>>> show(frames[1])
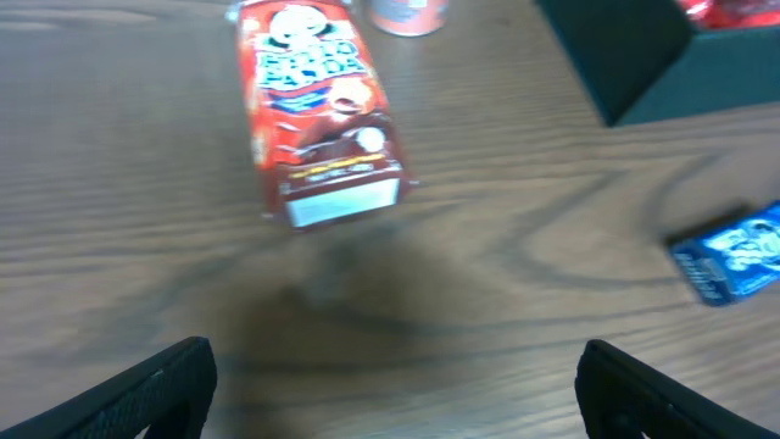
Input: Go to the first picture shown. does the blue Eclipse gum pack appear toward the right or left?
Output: right
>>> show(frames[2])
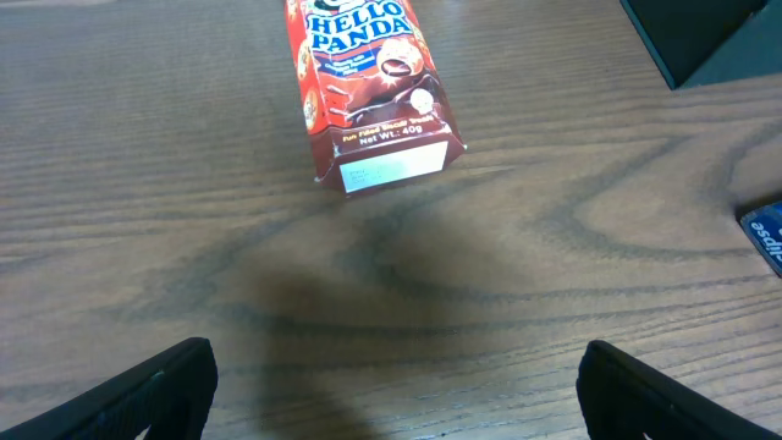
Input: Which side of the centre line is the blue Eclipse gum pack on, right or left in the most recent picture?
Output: right
